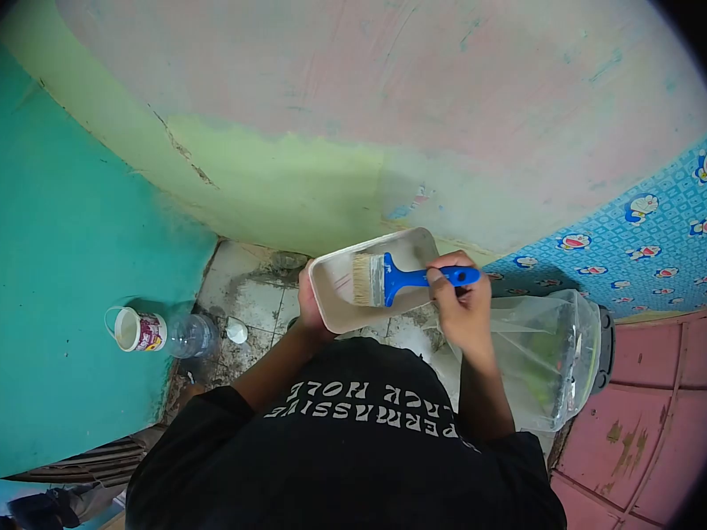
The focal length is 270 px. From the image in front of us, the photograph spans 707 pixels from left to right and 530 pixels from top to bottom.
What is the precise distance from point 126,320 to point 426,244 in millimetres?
1254

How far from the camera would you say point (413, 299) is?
0.41m

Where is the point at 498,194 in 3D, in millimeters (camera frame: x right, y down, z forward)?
(314, -152, 514)

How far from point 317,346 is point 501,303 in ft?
2.27

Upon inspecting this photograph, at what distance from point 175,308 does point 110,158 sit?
35.18 inches

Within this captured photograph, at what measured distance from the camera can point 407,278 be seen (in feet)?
1.18

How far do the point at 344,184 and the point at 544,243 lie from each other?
1.926 feet

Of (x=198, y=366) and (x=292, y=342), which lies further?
(x=198, y=366)

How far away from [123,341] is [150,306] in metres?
0.34

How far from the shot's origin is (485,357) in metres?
0.30

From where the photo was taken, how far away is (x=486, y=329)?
0.971 ft

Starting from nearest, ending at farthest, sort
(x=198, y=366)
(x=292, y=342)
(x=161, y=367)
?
(x=292, y=342) → (x=161, y=367) → (x=198, y=366)

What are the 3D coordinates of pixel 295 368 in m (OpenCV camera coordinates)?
(-0.092, 0.167, 0.407)

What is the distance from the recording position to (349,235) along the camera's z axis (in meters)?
1.04

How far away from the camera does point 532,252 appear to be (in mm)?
718

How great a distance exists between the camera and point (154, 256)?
95.8cm

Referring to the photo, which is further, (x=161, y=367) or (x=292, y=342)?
(x=161, y=367)

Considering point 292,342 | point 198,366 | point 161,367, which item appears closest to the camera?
point 292,342

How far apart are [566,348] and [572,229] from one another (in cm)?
29.9

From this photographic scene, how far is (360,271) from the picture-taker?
0.41 metres

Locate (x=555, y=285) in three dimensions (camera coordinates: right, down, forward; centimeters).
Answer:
(85.9, 7.7, 91.4)

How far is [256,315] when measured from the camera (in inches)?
57.06
